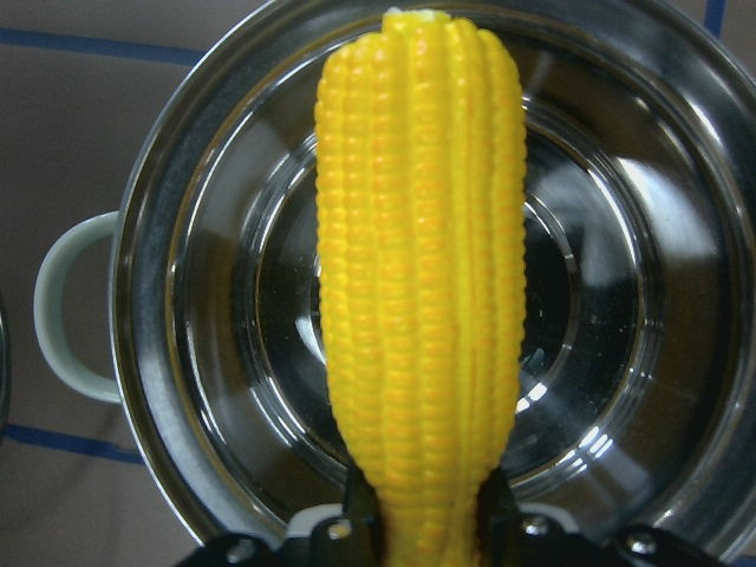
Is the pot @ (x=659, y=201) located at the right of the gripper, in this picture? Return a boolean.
true
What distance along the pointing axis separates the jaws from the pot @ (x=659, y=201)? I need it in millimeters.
83 millimeters
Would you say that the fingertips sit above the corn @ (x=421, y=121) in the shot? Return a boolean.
false
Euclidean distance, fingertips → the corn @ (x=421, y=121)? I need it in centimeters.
10.3 centimeters
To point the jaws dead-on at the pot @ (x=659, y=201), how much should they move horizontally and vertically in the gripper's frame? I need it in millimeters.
right by 106 millimeters, up by 86 millimeters
